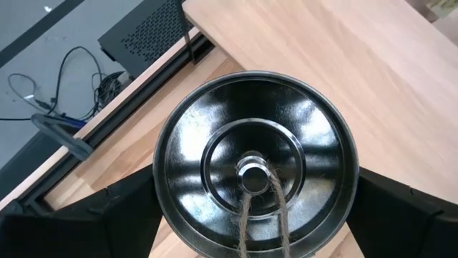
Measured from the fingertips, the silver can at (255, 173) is 0.035 m away.
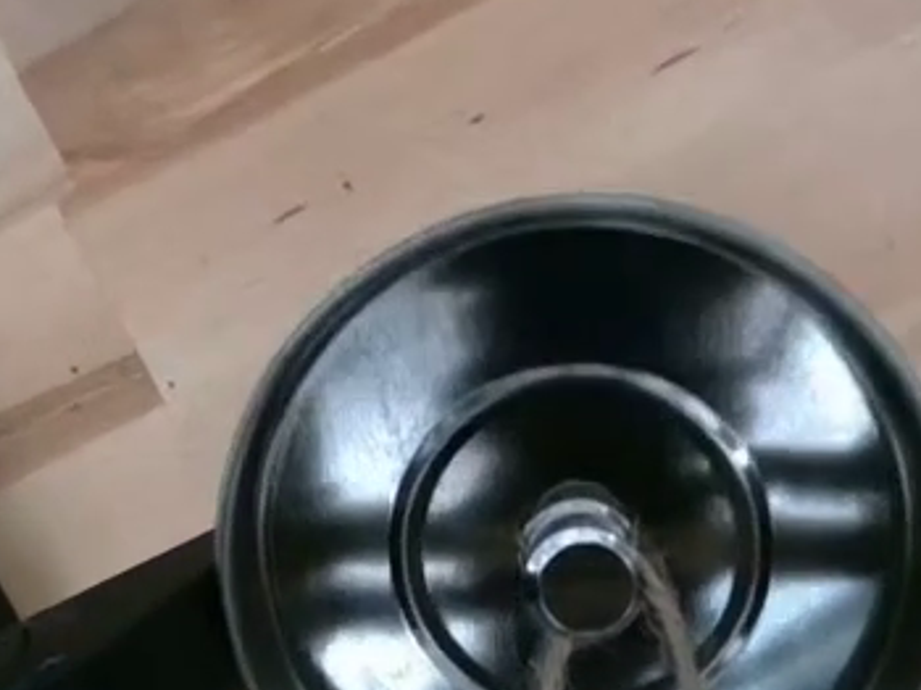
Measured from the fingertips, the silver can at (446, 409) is 0.032 m away.
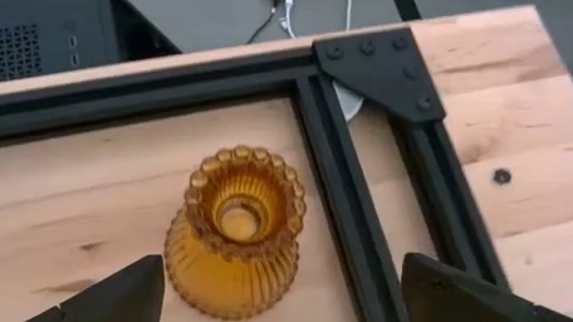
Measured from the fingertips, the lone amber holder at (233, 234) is 0.031 m away.
